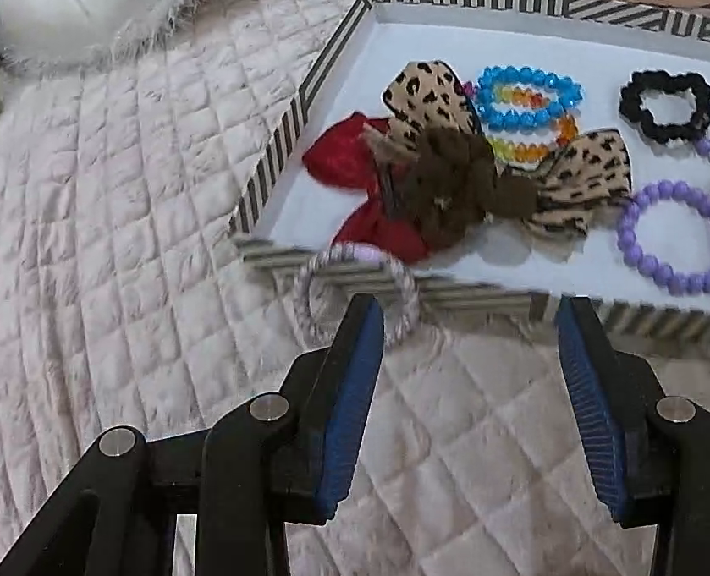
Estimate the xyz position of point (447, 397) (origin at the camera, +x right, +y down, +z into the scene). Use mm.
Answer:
(39, 49, 225)

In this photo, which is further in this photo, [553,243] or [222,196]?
[222,196]

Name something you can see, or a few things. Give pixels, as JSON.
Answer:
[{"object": "pale braided ring", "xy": [407, 294]}]

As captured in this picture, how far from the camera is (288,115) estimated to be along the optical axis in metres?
0.280

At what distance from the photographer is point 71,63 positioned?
421mm

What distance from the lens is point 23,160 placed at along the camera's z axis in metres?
0.379

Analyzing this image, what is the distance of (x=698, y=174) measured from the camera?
0.803ft

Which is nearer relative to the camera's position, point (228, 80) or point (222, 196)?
point (222, 196)

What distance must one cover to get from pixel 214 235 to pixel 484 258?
0.153m

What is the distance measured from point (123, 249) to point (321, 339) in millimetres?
148

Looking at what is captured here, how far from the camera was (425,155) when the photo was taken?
0.223 metres

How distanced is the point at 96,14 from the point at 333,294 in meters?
0.336

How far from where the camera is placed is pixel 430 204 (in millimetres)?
237

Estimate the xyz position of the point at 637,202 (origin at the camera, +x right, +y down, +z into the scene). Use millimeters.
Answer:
(146, -41, 241)

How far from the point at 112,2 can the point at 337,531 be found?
0.418 m

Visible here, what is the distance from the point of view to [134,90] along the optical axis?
388mm

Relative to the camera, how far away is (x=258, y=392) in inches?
9.58
